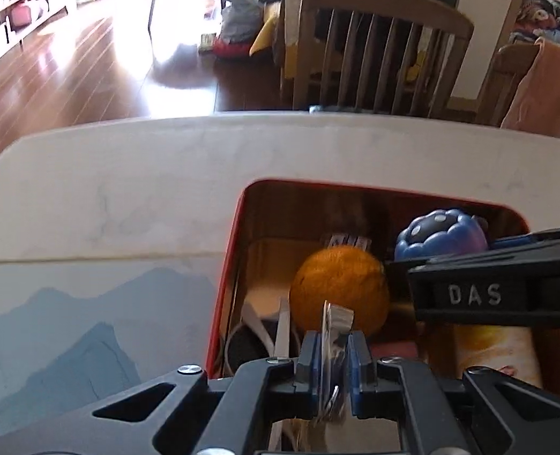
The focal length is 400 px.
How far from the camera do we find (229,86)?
6.928ft

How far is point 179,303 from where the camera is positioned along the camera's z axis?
0.814 ft

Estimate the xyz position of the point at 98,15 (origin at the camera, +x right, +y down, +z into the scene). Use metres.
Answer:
(-1.790, -2.006, 3.153)

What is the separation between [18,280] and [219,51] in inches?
89.67

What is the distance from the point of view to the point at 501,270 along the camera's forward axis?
0.098 metres

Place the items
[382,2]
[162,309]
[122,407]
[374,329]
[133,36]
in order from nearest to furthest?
[122,407] < [374,329] < [162,309] < [382,2] < [133,36]

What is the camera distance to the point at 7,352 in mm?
210

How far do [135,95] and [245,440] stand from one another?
88.20 inches

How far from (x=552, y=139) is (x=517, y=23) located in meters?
2.970

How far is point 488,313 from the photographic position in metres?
0.104

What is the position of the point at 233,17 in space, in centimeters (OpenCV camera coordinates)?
(-29.0, -117.9, 204.0)

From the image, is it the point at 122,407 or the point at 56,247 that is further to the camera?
the point at 56,247

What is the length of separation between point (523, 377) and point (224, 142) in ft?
1.023

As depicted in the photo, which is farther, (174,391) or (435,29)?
(435,29)

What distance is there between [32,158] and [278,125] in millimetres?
258

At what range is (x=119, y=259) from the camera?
0.270 m

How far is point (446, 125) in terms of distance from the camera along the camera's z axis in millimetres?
427

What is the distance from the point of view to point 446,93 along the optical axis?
3.322 feet

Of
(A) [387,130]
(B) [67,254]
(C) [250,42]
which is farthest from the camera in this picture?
(C) [250,42]

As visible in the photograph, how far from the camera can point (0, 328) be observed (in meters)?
0.221

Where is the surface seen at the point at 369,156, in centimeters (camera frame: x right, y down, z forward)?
(8.4, -6.8, 36.9)

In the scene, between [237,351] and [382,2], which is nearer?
[237,351]

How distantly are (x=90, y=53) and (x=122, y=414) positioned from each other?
3037 millimetres
